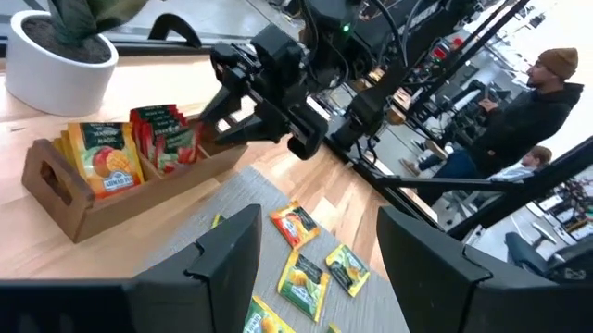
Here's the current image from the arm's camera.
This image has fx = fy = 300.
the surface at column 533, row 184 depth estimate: 62 centimetres
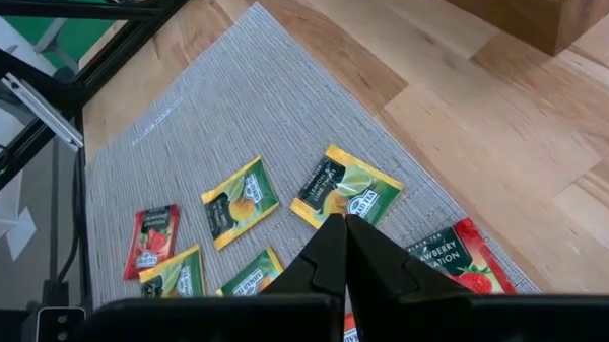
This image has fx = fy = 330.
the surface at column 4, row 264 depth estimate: 226 centimetres
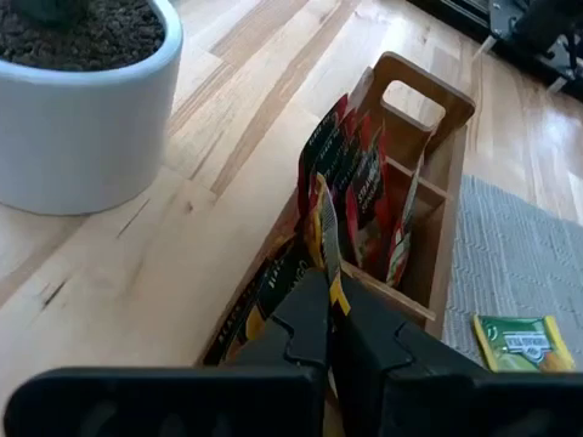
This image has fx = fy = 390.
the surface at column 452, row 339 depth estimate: 21 centimetres
